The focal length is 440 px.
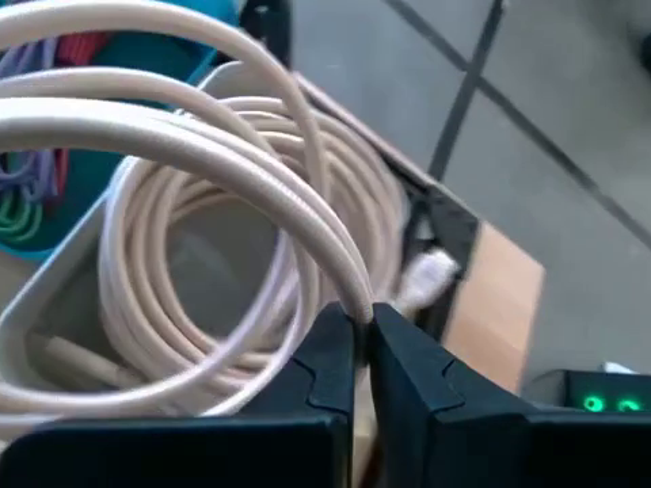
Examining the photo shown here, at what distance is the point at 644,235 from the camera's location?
2403 millimetres

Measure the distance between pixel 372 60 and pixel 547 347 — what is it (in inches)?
52.80

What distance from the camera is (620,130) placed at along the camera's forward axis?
8.191ft

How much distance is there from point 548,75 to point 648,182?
0.97 m

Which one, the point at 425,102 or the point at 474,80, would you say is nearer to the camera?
the point at 425,102

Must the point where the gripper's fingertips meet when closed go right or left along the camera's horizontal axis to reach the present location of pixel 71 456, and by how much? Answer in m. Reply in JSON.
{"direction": "left", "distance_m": 0.030}

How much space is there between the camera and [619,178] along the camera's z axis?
2382 millimetres

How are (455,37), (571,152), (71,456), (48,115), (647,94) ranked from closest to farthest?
(71,456) < (48,115) < (455,37) < (571,152) < (647,94)

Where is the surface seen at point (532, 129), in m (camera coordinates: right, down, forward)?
(0.966, -0.535, 2.051)

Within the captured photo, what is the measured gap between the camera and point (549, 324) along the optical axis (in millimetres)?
1842

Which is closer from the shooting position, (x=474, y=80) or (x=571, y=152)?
(x=474, y=80)

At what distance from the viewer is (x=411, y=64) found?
1.70 metres

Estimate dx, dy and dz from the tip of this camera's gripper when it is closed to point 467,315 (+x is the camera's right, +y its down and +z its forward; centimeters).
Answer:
(11.4, 4.4, 27.7)

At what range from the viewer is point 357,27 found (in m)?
1.59

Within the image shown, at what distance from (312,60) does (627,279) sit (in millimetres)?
1920

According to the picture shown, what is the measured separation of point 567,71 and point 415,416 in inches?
108.69

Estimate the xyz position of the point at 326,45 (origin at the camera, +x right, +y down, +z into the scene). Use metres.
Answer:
(0.002, -0.678, 1.499)

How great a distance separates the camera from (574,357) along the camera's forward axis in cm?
189.2

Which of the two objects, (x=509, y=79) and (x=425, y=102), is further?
(x=509, y=79)

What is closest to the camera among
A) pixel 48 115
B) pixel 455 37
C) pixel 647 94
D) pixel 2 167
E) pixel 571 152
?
pixel 48 115

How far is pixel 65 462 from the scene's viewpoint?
0.04 m

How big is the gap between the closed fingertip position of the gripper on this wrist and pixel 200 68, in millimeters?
253

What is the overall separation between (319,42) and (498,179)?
3.037ft

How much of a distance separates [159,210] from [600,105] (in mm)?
2860

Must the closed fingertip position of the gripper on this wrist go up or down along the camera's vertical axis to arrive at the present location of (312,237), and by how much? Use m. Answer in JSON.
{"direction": "up", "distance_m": 0.020}

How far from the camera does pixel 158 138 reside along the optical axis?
7.7cm

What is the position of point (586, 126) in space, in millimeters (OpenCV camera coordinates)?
(1379, -620, 2315)
